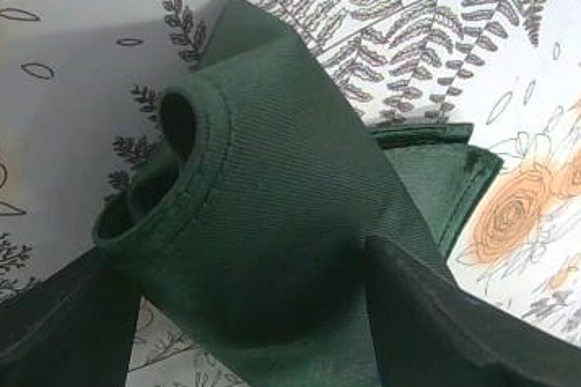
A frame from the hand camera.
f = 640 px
Measured at the fingertips, my distance to the cloth at (244,220) is 29 mm.
